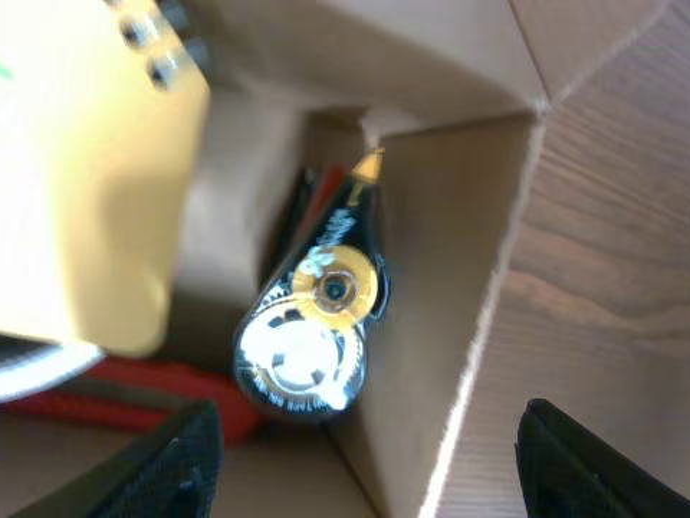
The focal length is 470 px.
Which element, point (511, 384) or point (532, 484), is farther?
point (511, 384)

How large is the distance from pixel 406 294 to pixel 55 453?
0.406ft

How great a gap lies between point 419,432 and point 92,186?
0.360 feet

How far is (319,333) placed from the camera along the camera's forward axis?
15.3 centimetres

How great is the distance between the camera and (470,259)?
0.450ft

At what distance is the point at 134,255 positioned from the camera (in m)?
0.099

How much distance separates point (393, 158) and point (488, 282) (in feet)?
0.282

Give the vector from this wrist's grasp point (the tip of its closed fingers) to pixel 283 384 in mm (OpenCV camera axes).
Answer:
(-23, 7, 58)

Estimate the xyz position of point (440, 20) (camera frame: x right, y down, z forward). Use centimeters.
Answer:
(2.4, -6.0, 11.5)

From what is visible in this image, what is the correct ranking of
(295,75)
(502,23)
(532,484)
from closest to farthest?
1. (532,484)
2. (502,23)
3. (295,75)

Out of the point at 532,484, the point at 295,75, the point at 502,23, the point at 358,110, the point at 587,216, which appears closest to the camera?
the point at 532,484

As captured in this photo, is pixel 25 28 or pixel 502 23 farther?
pixel 502 23

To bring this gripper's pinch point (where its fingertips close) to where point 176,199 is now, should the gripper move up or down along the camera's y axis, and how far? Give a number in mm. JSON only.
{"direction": "up", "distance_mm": 46}

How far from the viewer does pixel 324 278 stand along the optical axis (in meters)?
0.154

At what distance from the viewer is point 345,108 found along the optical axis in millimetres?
181

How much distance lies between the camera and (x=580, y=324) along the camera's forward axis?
10.98 inches

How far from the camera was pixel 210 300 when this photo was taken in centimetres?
19.8

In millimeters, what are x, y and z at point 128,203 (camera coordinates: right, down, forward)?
(-44, -11, 97)

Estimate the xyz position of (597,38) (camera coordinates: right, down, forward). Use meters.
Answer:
(0.064, -0.056, 0.114)

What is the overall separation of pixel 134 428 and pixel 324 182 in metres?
0.116

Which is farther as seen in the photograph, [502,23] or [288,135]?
[288,135]

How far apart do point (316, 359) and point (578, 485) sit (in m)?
0.096

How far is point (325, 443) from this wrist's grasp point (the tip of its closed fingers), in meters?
0.099

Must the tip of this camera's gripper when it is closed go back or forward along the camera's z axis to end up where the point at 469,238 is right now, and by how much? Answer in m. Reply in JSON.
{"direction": "forward", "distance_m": 0.045}

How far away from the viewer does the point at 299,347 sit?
6.02 inches

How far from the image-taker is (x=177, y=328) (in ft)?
0.641
